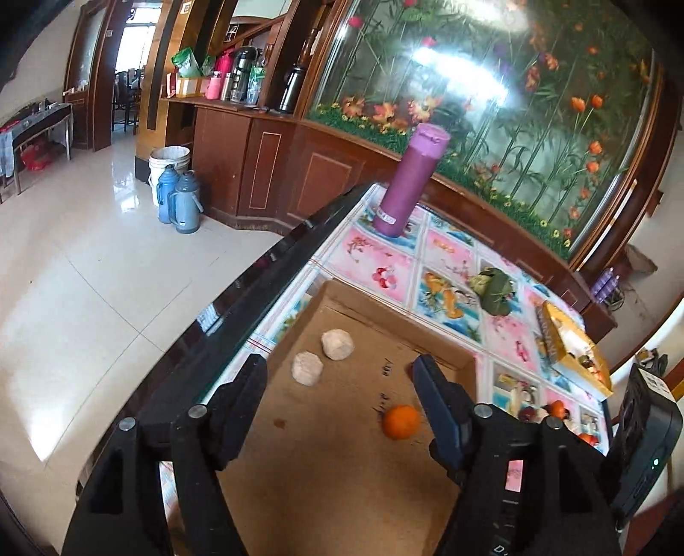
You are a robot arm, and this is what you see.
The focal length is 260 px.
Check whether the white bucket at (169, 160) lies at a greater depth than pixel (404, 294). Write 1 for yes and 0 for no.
1
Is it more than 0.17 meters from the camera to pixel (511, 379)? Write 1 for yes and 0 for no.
1
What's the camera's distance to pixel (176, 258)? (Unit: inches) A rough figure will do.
Looks like 48 inches.
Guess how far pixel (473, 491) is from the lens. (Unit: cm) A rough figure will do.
Roughly 4 centimeters from the viewpoint.
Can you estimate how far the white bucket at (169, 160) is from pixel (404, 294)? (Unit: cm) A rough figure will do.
~162 centimeters
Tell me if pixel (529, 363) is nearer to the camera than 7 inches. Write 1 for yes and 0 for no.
0
